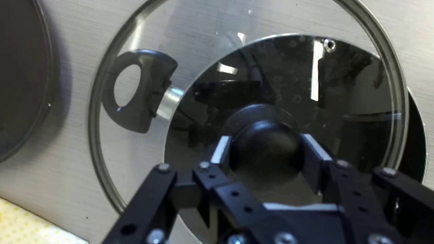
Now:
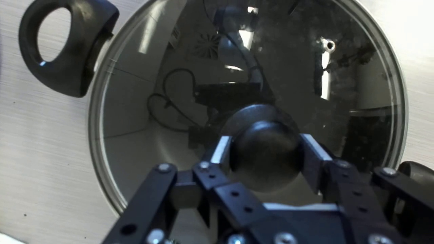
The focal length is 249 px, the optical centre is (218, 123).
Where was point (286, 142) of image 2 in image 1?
moved
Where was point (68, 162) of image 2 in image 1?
[123, 175]
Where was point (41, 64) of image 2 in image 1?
[118, 110]
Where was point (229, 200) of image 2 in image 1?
on the gripper
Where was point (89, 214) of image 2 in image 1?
hidden
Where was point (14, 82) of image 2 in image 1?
[81, 108]
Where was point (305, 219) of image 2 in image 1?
on the gripper
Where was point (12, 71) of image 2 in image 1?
[80, 99]
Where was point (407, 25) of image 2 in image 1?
out of view
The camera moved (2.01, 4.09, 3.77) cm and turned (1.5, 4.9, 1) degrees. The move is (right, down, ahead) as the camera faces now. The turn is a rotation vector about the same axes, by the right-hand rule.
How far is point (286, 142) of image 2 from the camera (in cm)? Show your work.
Match in image 1: it moved, so can't triangulate
Depth by eye ≈ 15.4 cm
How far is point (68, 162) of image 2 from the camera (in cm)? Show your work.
Match in image 1: (123, 175)
Lens distortion: small
With the camera's turn undone = (123, 175) rotated by (-1.5, -4.9, -1) degrees = (98, 186)
Shift in x = 98 − 68 = 30 px
Pixels from centre = 98 − 218 = -120 px
Depth = (focal length × move right − pixels from centre × move ahead) / shift = (249 × 2.01 − (-120) × 3.77) / 30 = (500.49 − (-452.4)) / 30 = 952.89 / 30 = 31.8 cm
